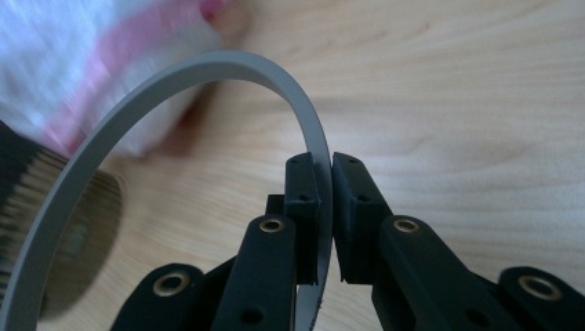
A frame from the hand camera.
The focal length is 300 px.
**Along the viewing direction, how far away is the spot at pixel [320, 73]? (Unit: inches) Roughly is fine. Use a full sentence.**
The spot at pixel [320, 73] has a depth from the camera of 10 inches.

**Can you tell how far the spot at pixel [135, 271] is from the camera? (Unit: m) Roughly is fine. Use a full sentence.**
The spot at pixel [135, 271] is at a depth of 0.27 meters.

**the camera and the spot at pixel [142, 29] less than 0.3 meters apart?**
Yes

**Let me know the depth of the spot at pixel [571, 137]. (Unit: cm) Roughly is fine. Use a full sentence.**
In camera coordinates, the spot at pixel [571, 137] has a depth of 14 centimeters.

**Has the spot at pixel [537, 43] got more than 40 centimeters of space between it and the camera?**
No

